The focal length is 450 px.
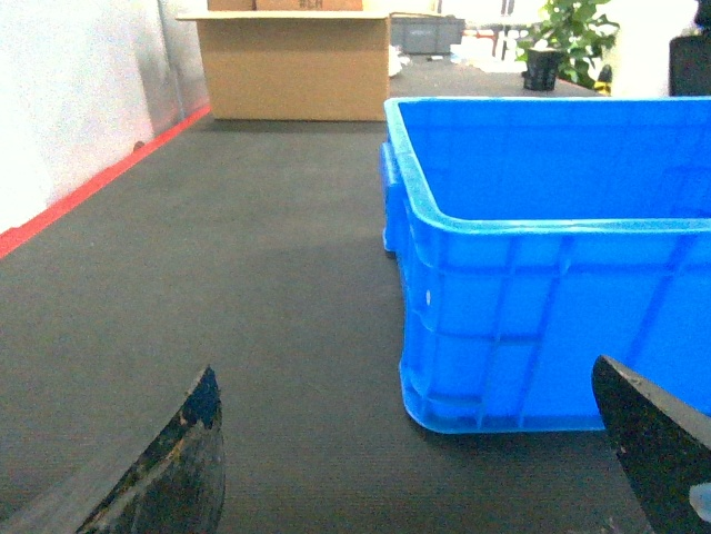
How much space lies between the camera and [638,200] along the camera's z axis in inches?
21.61

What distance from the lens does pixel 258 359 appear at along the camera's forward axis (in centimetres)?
38.4

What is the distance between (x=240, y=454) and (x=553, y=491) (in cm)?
20.7

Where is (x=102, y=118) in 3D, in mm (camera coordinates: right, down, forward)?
(-497, -298, 838)

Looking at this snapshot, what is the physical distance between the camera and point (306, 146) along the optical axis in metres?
0.94

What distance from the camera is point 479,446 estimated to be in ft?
1.02

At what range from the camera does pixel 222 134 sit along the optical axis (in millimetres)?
1026

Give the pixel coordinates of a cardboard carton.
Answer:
(294, 61)

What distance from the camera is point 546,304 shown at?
0.824 ft

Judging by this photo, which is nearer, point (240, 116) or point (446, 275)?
point (446, 275)

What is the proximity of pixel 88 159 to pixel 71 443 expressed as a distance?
2.135ft

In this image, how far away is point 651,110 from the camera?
0.49 metres

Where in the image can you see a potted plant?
(561, 38)

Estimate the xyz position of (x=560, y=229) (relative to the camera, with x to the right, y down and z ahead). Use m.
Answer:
(0.097, -0.024, 0.225)

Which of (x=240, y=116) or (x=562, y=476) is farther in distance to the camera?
(x=240, y=116)

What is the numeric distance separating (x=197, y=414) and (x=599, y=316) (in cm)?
23.9

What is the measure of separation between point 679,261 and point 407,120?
0.33 m

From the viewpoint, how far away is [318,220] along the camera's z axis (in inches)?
24.73

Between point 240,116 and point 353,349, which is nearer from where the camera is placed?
point 353,349
